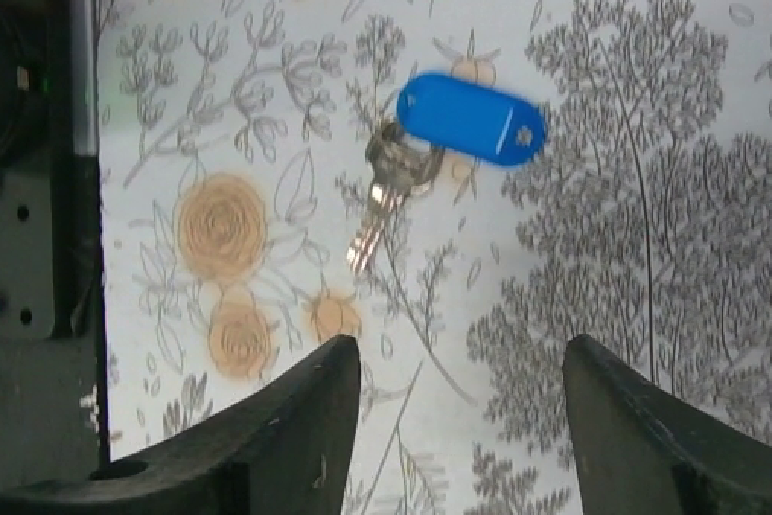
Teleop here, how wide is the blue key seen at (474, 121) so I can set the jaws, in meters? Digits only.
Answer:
0.021
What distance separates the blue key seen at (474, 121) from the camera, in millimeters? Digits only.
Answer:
205
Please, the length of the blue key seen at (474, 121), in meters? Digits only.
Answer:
0.048
